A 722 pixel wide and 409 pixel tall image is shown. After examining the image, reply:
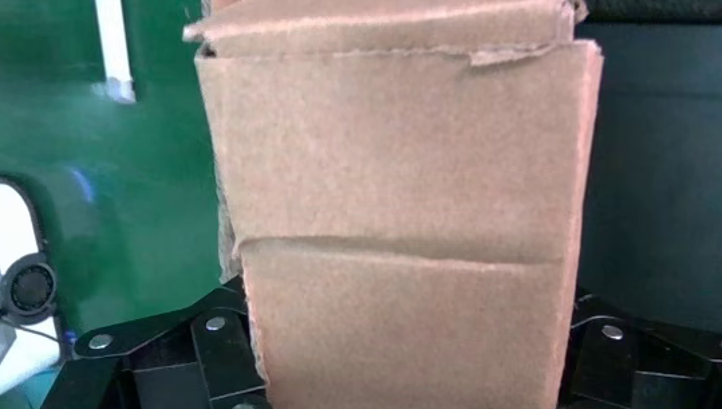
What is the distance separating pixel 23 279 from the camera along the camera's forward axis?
1541 millimetres

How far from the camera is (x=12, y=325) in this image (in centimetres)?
153.0

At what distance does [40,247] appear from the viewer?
159.0 cm

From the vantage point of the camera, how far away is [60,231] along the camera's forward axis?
155.9cm

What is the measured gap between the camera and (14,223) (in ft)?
5.032
